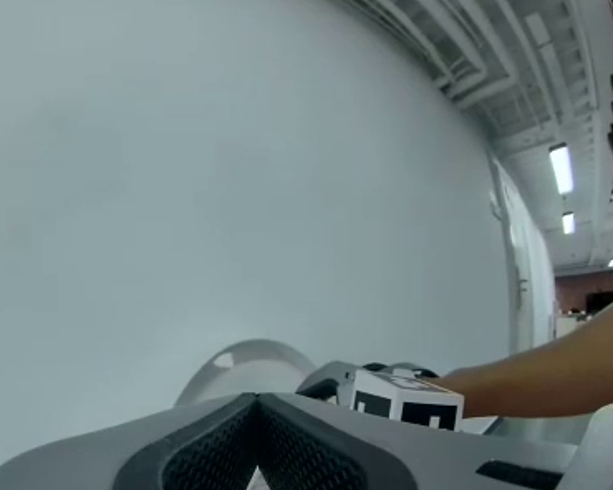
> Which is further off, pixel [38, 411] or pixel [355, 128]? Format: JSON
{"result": "pixel [355, 128]"}
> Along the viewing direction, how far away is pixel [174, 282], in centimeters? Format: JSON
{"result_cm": 36}
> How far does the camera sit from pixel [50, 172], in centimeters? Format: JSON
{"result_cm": 27}
